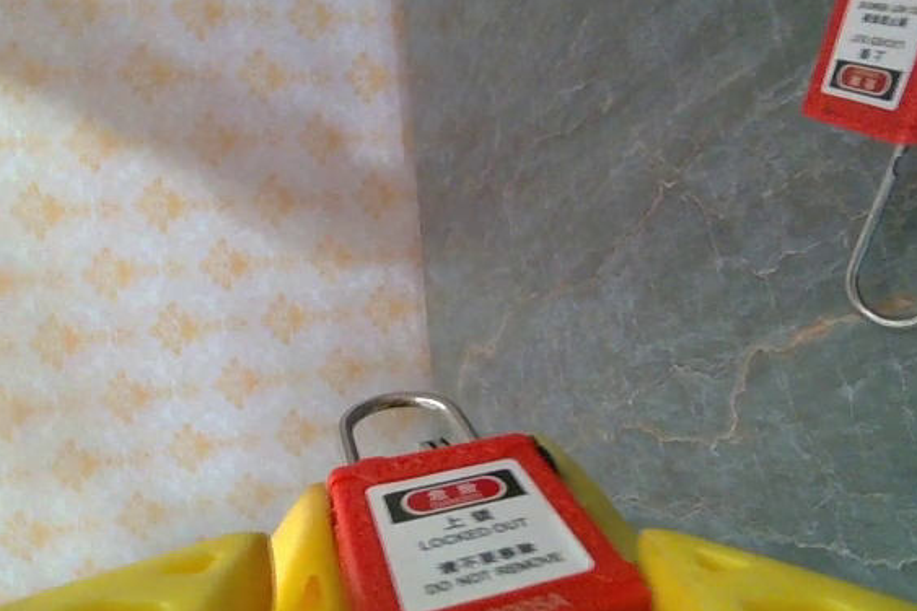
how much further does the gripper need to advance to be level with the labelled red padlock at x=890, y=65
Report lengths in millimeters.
125 millimeters
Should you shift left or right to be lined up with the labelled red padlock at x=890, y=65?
right
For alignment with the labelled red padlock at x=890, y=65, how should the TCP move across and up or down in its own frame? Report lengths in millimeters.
right 125 millimeters, then up 59 millimeters
